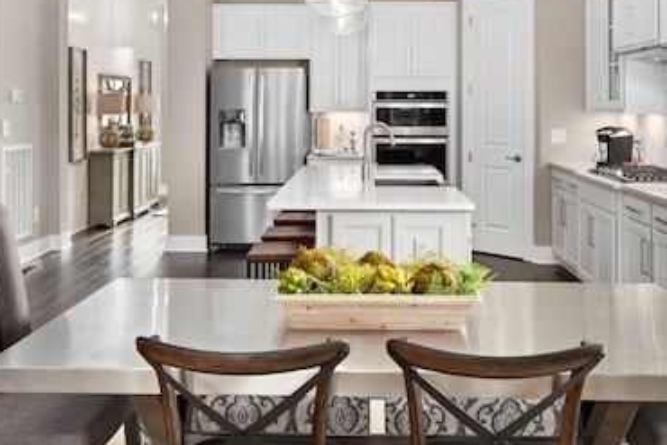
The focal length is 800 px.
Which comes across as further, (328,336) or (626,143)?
(626,143)

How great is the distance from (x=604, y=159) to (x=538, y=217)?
1012 millimetres

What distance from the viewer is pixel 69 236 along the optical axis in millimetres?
7938

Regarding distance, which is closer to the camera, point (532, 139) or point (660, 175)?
point (660, 175)

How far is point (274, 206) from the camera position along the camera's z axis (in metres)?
3.70

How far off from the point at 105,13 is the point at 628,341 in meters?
8.59

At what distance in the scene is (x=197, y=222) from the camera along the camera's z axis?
7559mm

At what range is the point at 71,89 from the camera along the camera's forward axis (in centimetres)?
795

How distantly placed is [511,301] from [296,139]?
547 centimetres

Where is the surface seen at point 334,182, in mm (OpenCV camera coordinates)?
(7, -241, 4820)

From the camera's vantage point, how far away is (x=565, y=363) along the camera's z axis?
4.94ft

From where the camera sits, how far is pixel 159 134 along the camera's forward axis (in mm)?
12440

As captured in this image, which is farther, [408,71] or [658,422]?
[408,71]

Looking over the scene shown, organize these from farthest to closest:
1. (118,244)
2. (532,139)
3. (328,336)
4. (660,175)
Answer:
1. (118,244)
2. (532,139)
3. (660,175)
4. (328,336)

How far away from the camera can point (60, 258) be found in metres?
7.26

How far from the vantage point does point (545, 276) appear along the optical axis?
6246 millimetres

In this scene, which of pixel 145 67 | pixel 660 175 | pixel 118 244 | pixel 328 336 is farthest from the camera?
pixel 145 67

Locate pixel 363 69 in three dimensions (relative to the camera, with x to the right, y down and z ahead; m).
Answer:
(0.29, -1.50, 7.75)

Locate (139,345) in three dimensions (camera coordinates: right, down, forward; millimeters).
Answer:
(-377, 237, 1607)

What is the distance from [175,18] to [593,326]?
6133 millimetres

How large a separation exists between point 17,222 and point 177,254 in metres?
1.39

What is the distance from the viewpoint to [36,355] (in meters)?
1.83

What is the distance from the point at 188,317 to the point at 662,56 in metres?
4.30
